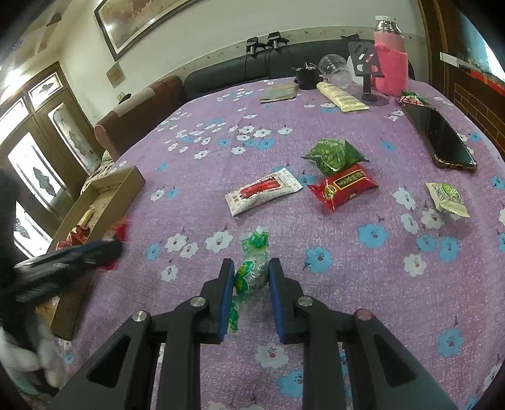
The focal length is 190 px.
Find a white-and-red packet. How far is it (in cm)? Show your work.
Pixel: (261, 193)
Endpoints: (227, 204), (295, 178)
Span in pixels = √((295 - 227)² + (204 - 178)²) = 73 px
Actual span ≈ 7.3 cm
Depth = focal length × actual span / span in pixels = 190 × 7.3 / 73 = 19.0 cm
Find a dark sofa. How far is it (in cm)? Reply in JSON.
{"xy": [240, 73], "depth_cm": 117.7}
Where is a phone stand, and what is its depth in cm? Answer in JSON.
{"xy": [368, 73], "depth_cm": 24.0}
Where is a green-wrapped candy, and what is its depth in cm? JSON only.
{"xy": [252, 267], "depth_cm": 11.2}
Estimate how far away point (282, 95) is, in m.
0.376
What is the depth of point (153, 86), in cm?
127.4
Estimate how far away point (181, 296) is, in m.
0.144
